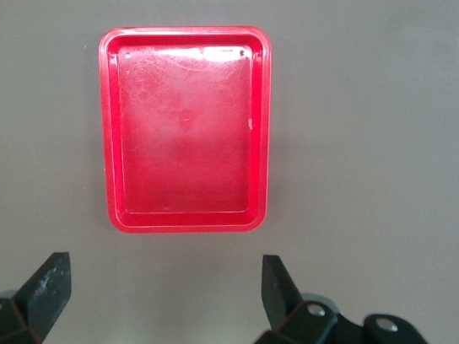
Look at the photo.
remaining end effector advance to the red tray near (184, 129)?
15.4 in

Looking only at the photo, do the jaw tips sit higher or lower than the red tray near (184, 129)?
Lower

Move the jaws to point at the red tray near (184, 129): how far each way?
Right by 0.1 in, then up by 1.5 in

